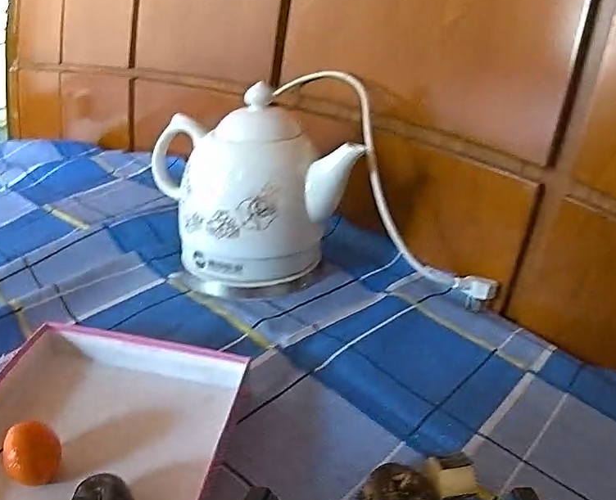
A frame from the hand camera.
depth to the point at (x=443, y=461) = 289 mm
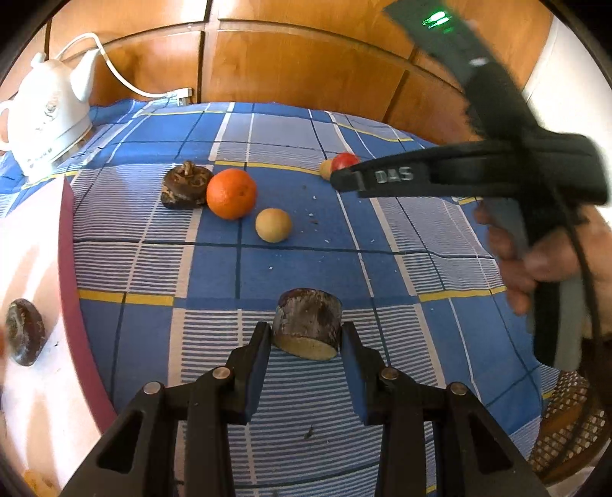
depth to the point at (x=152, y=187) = 178 mm
